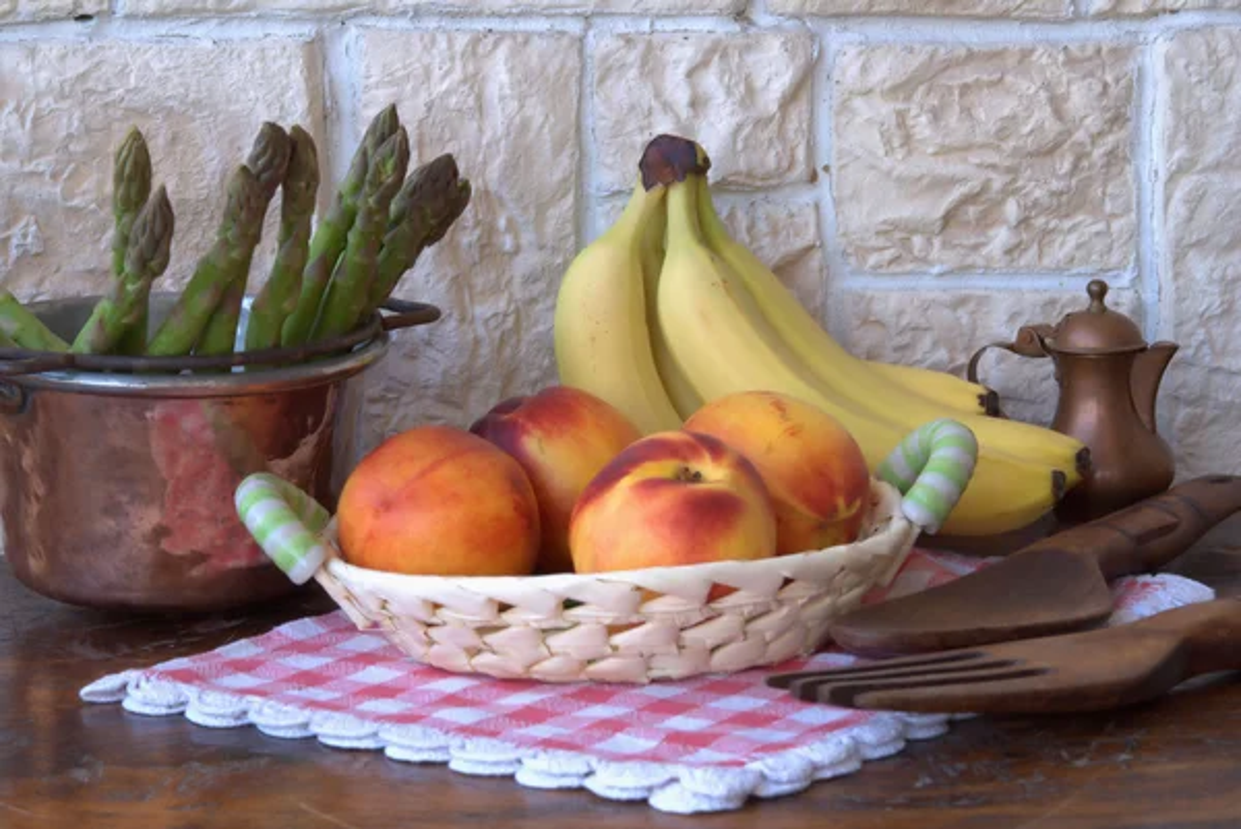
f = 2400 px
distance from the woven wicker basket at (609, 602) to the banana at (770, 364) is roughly 0.23 metres
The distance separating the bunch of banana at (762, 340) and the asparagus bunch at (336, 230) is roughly 0.20 metres.
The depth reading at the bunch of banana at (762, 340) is 1.03 metres.
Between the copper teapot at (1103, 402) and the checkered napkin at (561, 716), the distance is 0.34 metres.
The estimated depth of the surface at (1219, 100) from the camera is 1.11 metres.
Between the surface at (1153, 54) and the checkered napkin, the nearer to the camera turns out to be the checkered napkin.
